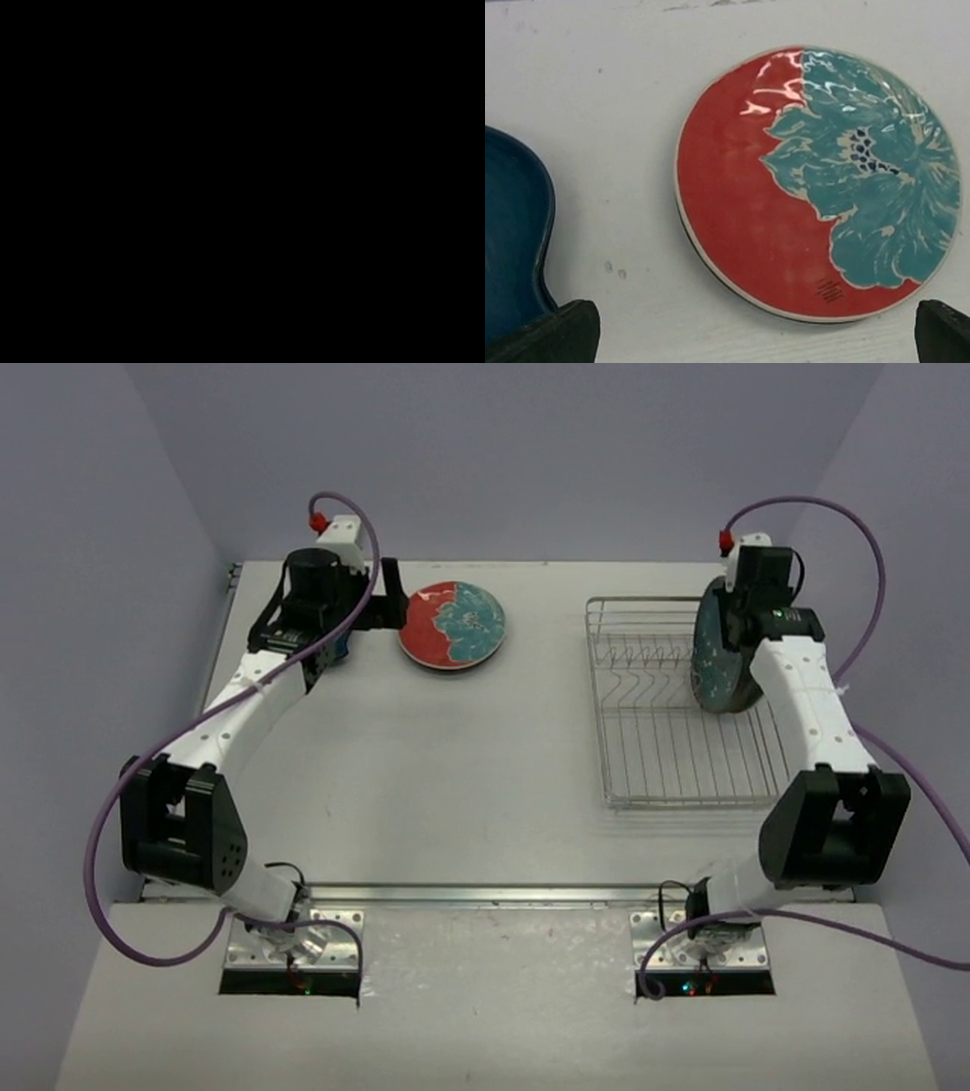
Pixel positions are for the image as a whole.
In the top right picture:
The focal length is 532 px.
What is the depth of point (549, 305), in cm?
32.5
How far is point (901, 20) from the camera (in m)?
0.473
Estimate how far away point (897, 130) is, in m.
0.412
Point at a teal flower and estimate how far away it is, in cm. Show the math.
Pixel: (820, 183)
Opposite edges: (801, 71), (936, 264)
Span in the image = sqrt((936 - 801)^2 + (264 - 71)^2) = 236 px
Physical span ≈ 18.0 cm
Distance = focal length * physical span / span in the image = 532 * 18.0 / 236 = 40.6 cm
